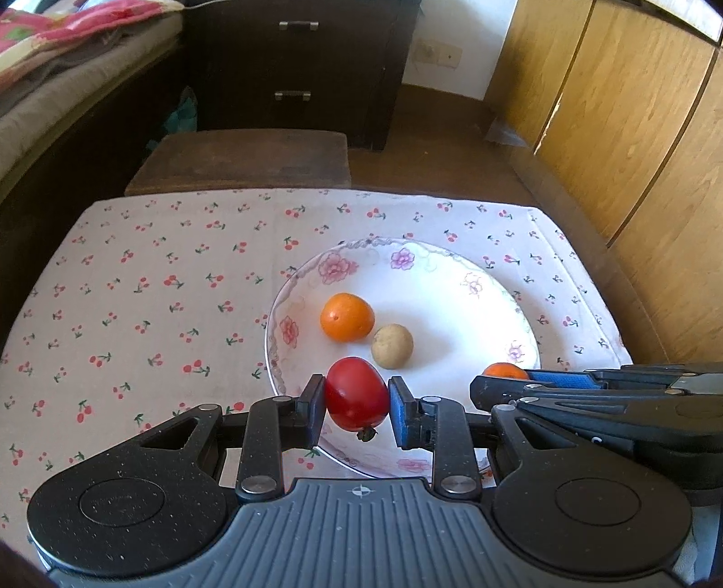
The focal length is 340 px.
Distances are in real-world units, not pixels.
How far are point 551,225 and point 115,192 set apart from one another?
0.672 meters

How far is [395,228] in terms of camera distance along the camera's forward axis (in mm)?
340

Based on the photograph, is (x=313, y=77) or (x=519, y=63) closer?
(x=313, y=77)

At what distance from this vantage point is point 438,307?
0.267 metres

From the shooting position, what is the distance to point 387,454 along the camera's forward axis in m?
0.183

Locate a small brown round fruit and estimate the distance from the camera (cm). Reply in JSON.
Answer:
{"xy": [392, 346], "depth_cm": 21.6}

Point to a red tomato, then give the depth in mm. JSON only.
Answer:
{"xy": [356, 393], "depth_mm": 140}

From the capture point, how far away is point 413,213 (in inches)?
13.98

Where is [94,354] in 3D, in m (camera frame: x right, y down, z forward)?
(-0.204, 0.044, 0.196)

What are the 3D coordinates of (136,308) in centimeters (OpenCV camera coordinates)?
(-18.2, 1.0, 23.1)

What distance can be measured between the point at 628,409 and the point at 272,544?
99 millimetres

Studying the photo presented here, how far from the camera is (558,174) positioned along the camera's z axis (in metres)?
0.828

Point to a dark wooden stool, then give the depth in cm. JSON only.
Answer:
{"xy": [244, 158], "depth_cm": 38.8}

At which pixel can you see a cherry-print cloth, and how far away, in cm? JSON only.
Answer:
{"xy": [149, 281], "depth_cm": 25.2}

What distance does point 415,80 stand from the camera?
1120 millimetres

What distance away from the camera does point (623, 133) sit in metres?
0.558

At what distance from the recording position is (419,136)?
1.078m

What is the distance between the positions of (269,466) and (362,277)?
0.689ft

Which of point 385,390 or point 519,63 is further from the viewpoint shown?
point 519,63

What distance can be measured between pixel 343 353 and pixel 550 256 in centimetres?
27.2

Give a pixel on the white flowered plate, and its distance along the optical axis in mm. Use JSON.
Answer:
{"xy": [457, 281], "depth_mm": 271}

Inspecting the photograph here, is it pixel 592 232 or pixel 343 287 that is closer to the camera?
pixel 343 287
